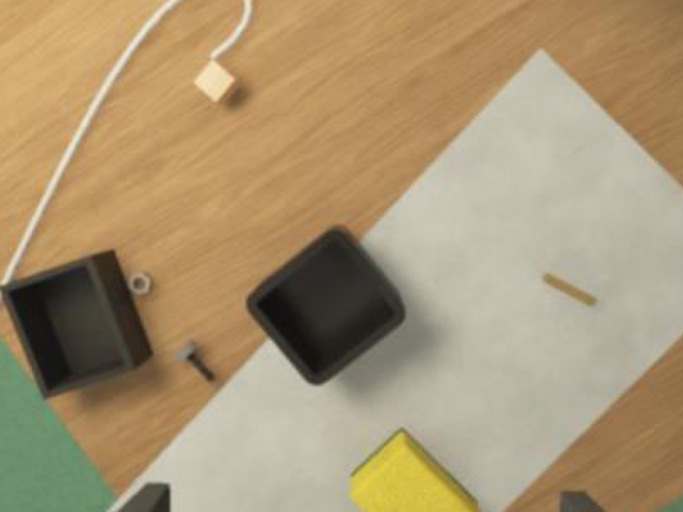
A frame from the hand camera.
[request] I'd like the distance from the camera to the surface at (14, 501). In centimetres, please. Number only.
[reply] 127.2
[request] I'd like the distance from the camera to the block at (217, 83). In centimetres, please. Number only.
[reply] 43.2
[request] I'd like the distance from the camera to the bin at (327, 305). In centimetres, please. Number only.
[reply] 47.0
